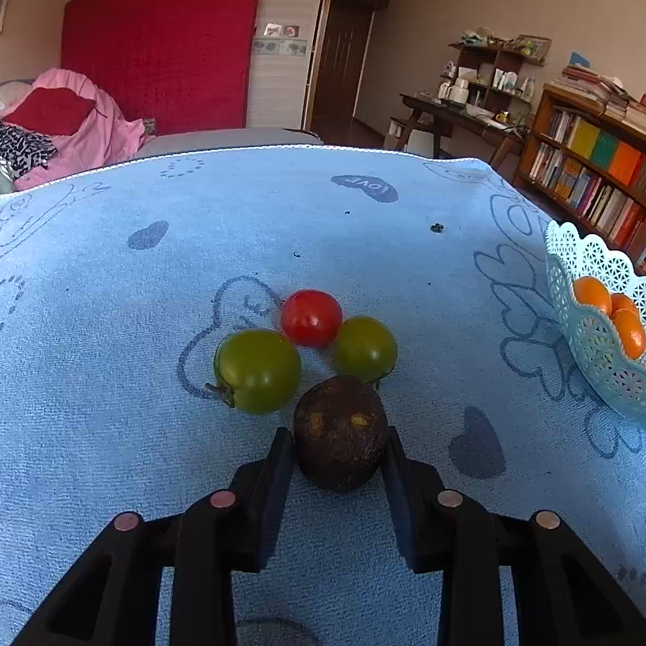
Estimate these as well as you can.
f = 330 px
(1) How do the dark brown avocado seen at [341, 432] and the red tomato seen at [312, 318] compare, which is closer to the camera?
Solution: The dark brown avocado is closer to the camera.
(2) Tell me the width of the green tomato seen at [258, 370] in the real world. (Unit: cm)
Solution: I'd put it at 3.4 cm.
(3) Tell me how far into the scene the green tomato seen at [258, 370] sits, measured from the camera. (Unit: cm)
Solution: 12.0 cm.
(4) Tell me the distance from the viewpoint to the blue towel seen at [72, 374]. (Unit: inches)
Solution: That's 4.9 in.
